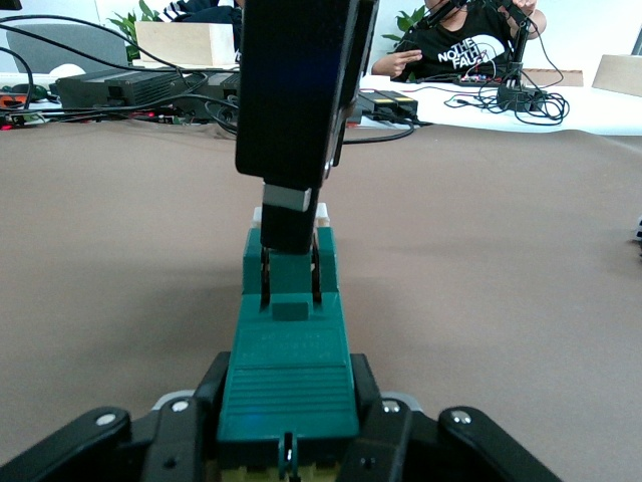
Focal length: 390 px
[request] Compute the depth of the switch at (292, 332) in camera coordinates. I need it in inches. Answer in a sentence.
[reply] The switch at (292, 332) is at a depth of 5.9 in.
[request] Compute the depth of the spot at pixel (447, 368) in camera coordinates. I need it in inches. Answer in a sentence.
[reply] The spot at pixel (447, 368) is at a depth of 6.9 in.
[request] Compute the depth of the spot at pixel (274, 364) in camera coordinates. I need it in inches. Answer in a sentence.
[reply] The spot at pixel (274, 364) is at a depth of 5.3 in.
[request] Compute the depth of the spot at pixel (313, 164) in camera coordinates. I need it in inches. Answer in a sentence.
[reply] The spot at pixel (313, 164) is at a depth of 5.0 in.
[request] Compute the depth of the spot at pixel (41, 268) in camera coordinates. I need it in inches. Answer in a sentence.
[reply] The spot at pixel (41, 268) is at a depth of 9.3 in.
